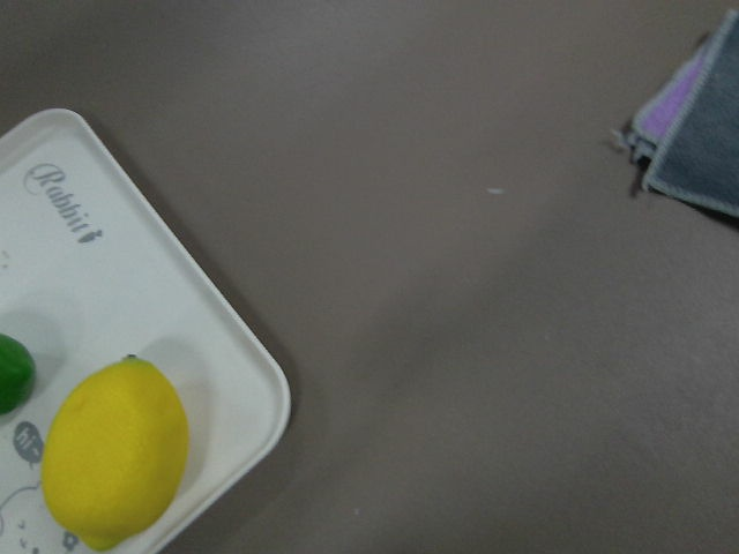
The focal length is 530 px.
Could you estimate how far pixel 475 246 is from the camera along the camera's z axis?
314 millimetres

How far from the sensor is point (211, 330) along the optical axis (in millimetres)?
320

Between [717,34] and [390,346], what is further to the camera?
[717,34]

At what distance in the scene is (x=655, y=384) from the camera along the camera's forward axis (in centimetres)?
27.4

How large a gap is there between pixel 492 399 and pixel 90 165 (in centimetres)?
31.5

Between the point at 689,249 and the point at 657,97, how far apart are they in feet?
0.33

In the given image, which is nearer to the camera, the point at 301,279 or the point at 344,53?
the point at 301,279

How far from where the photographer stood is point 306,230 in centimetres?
33.5

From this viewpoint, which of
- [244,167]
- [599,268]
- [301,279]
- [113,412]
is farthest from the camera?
[244,167]

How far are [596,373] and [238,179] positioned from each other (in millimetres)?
249

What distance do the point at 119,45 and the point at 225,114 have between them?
12.3 centimetres

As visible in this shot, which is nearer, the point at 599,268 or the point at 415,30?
the point at 599,268

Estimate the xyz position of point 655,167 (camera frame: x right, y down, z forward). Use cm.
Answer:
(16.5, -6.2, 30.9)

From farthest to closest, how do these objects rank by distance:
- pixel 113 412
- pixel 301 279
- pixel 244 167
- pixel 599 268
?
1. pixel 244 167
2. pixel 301 279
3. pixel 599 268
4. pixel 113 412

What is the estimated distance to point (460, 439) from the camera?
10.96 inches

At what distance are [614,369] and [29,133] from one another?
422 millimetres

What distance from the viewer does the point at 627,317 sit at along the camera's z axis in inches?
11.30

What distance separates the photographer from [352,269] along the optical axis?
0.32 meters

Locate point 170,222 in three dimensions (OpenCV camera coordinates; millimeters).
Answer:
(-133, -35, 353)

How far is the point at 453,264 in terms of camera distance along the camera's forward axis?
312 mm

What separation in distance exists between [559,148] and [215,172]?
0.22 metres

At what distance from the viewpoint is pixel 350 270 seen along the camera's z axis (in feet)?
1.05

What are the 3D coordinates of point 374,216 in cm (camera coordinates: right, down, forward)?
(0.2, -3.7, 33.2)
